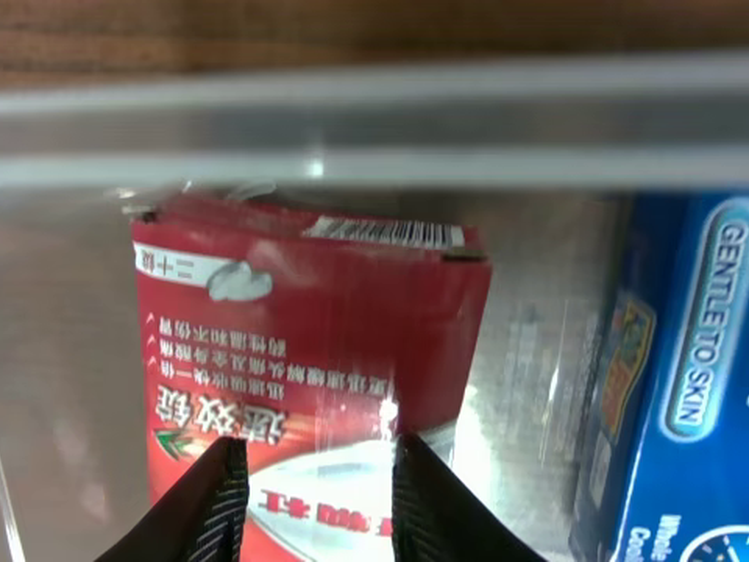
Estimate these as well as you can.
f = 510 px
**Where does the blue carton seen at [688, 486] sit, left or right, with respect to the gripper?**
right

